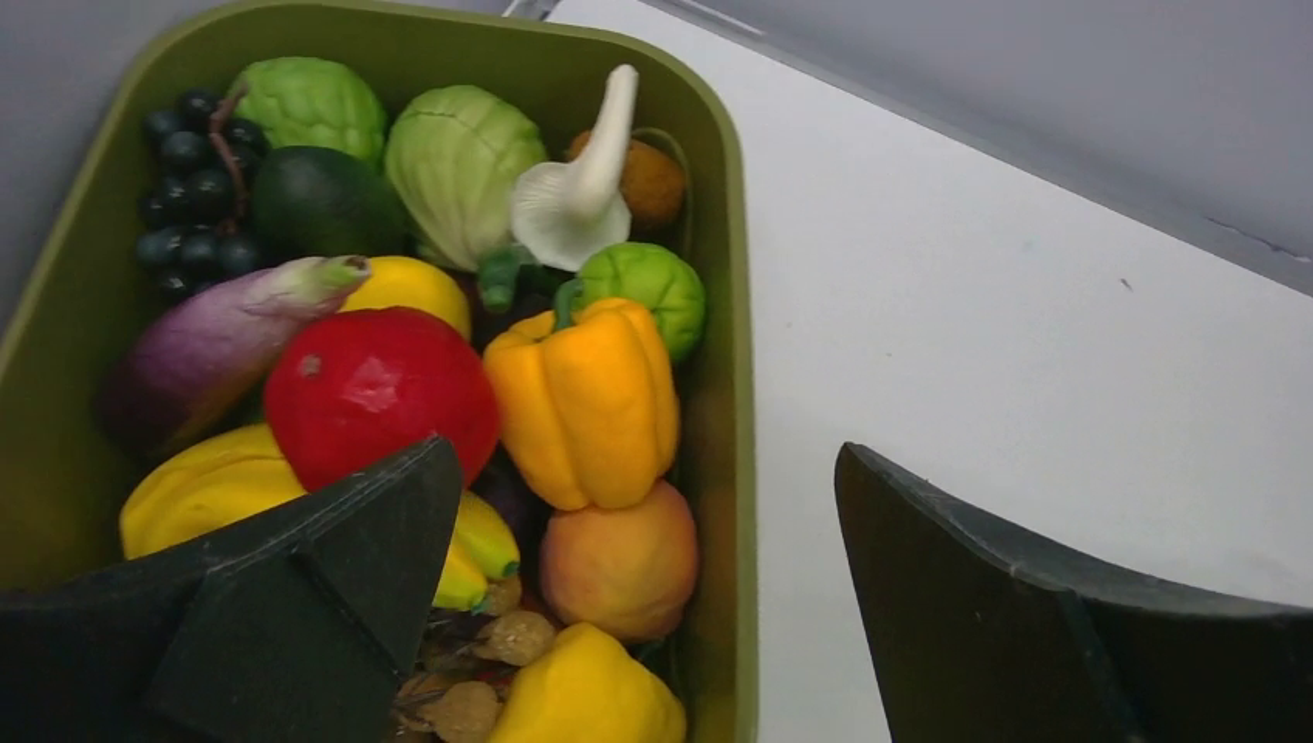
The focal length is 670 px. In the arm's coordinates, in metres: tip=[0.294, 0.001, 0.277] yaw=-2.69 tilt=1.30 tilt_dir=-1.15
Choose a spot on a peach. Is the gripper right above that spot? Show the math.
Peach: pixel (620, 565)
Spot straight below the gripper: (611, 553)
Gap right in the picture ≈ 0.004 m
Gap up in the picture ≈ -0.004 m
Picture right, in the arm's axes = (cos(yaw), sin(yaw)) = (cos(-2.69), sin(-2.69)) = (-0.900, -0.436)
Picture up, in the arm's axes = (-sin(yaw), cos(yaw)) = (0.436, -0.900)
Move = gap right × picture right + gap up × picture up = 0.004 × (-0.900, -0.436) + (-0.004) × (0.436, -0.900) = (-0.005, 0.002) m
Target = tip + move = (0.294, 0.001) + (-0.005, 0.002) = (0.289, 0.003) m
Length of the move = √((-0.005)² + 0.002²) = 0.005 m
Lined up (within 0.02 m)? 0.005 < 0.02, so yes
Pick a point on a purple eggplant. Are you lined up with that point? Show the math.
Purple eggplant: pixel (208, 349)
Spot straight below the gripper: (611, 553)
Gap right in the picture ≈ -0.146 m
Gap up in the picture ≈ 0.056 m
Picture right, in the arm's axes = (cos(yaw), sin(yaw)) = (cos(-2.69), sin(-2.69)) = (-0.900, -0.436)
Picture up, in the arm's axes = (-sin(yaw), cos(yaw)) = (0.436, -0.900)
Move = gap right × picture right + gap up × picture up = -0.146 × (-0.900, -0.436) + 0.056 × (0.436, -0.900) = (0.156, 0.013) m
Target = tip + move = (0.294, 0.001) + (0.156, 0.013) = (0.450, 0.014) m
Length of the move = √(0.156² + 0.013²) = 0.157 m
Lined up (within 0.02 m)? 0.157 ≥ 0.02, so no
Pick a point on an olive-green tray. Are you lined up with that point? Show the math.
Olive-green tray: pixel (740, 310)
Spot straight below the gripper: (611, 553)
Gap right in the picture ≈ 0.048 m
Gap up in the picture ≈ 0.098 m
Picture right, in the arm's axes = (cos(yaw), sin(yaw)) = (cos(-2.69), sin(-2.69)) = (-0.900, -0.436)
Picture up, in the arm's axes = (-sin(yaw), cos(yaw)) = (0.436, -0.900)
Move = gap right × picture right + gap up × picture up = 0.048 × (-0.900, -0.436) + 0.098 × (0.436, -0.900) = (0.000, -0.109) m
Target = tip + move = (0.294, 0.001) + (0.000, -0.109) = (0.294, -0.108) m
Length of the move = √(0.000² + (-0.109)²) = 0.109 m
Lined up (within 0.02 m)? 0.109 ≥ 0.02, so no
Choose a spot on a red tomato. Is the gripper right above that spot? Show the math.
Red tomato: pixel (381, 395)
Spot straight below the gripper: (611, 553)
Gap right in the picture ≈ -0.076 m
Gap up in the picture ≈ 0.031 m
Picture right, in the arm's axes = (cos(yaw), sin(yaw)) = (cos(-2.69), sin(-2.69)) = (-0.900, -0.436)
Picture up, in the arm's axes = (-sin(yaw), cos(yaw)) = (0.436, -0.900)
Move = gap right × picture right + gap up × picture up = -0.076 × (-0.900, -0.436) + 0.031 × (0.436, -0.900) = (0.082, 0.005) m
Target = tip + move = (0.294, 0.001) + (0.082, 0.005) = (0.376, 0.006) m
Length of the move = √(0.082² + 0.005²) = 0.082 m
Lined up (within 0.02 m)? 0.082 ≥ 0.02, so no
